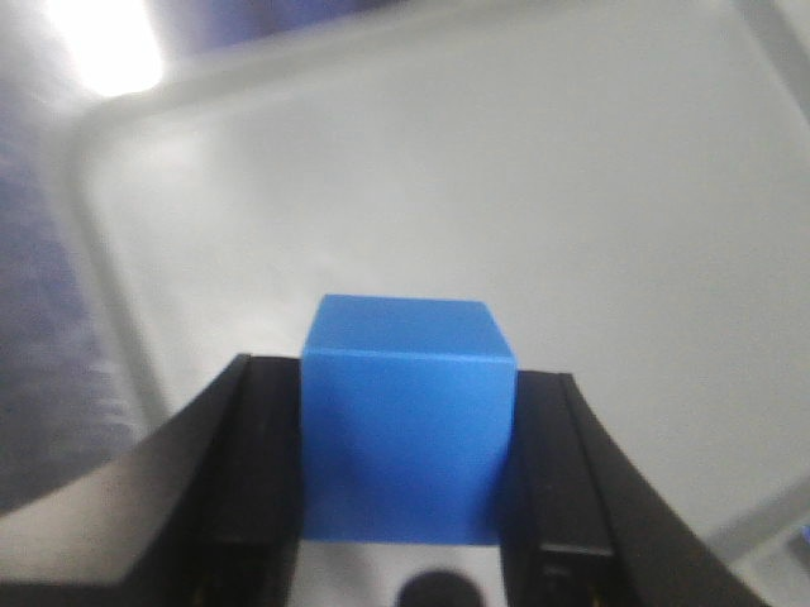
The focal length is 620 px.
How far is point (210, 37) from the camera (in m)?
0.277
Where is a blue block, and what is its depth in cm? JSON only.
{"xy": [409, 378], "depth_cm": 9.7}
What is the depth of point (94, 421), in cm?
22.3
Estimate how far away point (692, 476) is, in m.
0.256
